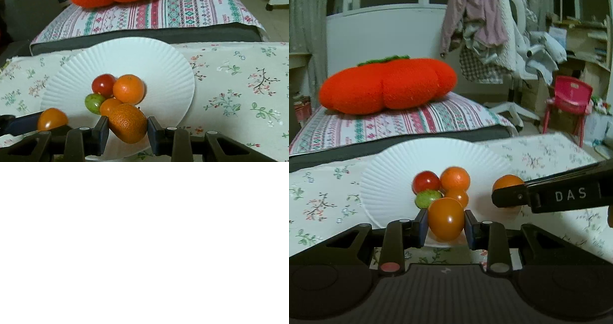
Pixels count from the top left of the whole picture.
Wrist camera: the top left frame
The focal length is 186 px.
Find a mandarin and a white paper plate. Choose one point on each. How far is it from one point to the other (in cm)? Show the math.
Mandarin: pixel (128, 123), depth ~ 13.1 cm
White paper plate: pixel (154, 61), depth ~ 27.5 cm
Difference in the image plane ~ 7.0 cm
Depth difference = 27.5 - 13.1 = 14.4 cm
Straight-line distance = sqrt(difference in the image plane**2 + depth difference**2) = sqrt(7.0**2 + 14.4**2) = 16.0 cm
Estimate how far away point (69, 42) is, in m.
0.41
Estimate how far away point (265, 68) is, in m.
0.24
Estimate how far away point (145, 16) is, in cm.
35.4
